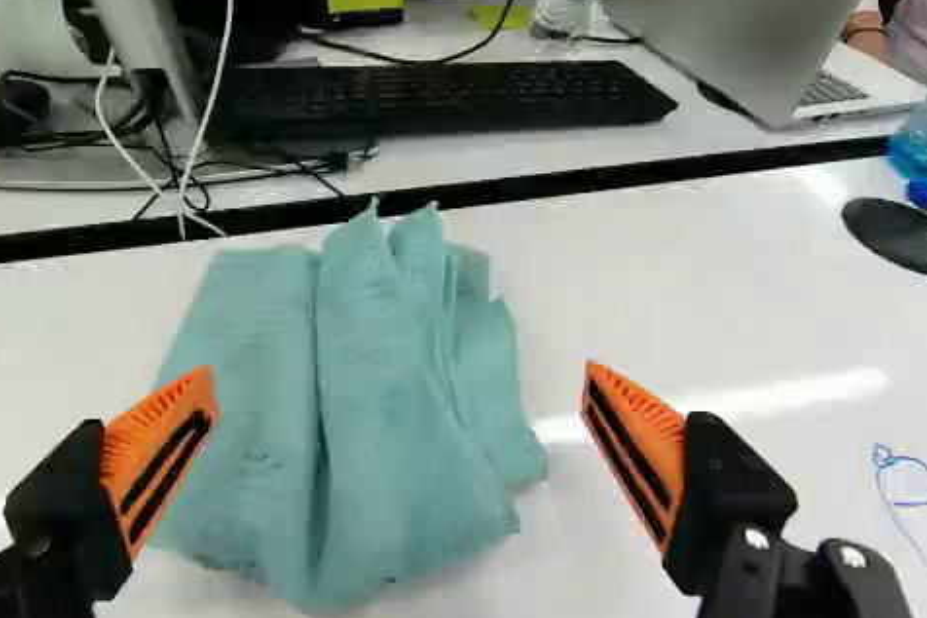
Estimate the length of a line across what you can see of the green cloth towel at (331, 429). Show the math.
Actual size ≈ 19.7 cm
Endpoints: (279, 248), (378, 591)
Size in the image = √((378 - 279)² + (591 - 248)²) = 357 px
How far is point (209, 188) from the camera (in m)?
0.384
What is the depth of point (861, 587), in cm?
9.1
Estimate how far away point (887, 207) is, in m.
0.374
